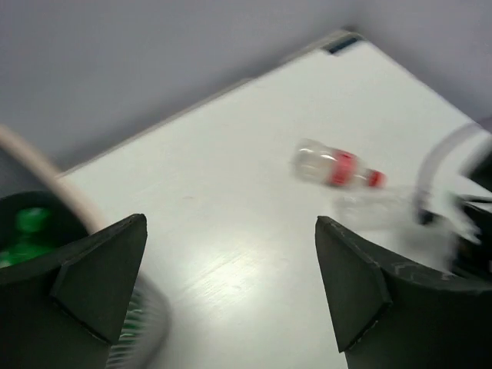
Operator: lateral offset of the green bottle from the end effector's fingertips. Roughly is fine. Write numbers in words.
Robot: left nine inches
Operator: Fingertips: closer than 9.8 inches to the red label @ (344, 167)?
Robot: no
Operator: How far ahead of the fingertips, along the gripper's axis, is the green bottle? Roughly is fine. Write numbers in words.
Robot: three inches
